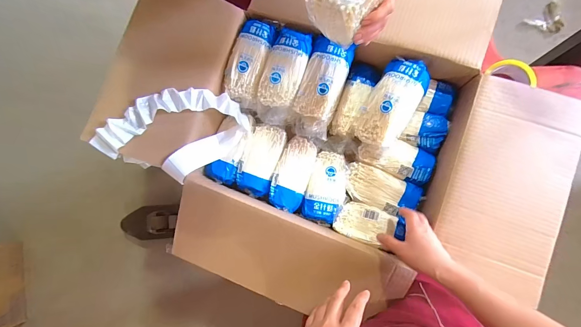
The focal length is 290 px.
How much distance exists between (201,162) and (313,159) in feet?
0.791

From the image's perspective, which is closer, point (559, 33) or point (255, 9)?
point (255, 9)

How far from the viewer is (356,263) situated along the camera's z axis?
527 millimetres

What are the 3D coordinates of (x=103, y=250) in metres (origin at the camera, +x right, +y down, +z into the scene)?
(-0.954, 0.442, 1.470)

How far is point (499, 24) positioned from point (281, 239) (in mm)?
1426

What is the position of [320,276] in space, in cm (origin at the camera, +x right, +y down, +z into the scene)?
(5.9, 21.9, 55.8)

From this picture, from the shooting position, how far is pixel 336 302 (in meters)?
0.391

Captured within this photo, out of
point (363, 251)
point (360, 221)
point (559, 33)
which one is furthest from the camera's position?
point (559, 33)

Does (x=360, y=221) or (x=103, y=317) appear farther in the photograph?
(x=103, y=317)

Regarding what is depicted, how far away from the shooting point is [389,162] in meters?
0.592

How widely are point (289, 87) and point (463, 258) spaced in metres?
0.437

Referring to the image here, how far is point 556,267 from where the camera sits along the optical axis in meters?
1.251

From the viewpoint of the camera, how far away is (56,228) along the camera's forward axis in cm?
139.8

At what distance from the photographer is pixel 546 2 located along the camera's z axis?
3.976ft

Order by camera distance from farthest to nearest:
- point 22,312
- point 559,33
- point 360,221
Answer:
point 22,312
point 559,33
point 360,221

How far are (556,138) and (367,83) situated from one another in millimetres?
341

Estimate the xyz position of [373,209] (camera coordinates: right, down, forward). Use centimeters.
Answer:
(17.1, 9.6, 59.7)

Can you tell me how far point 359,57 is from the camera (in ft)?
2.043

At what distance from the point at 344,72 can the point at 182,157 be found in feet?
1.205

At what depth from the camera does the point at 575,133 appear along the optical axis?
49.2 cm

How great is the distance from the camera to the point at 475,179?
0.508 metres

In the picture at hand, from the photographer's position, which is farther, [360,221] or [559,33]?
[559,33]

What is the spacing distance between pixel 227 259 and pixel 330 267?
0.718 feet
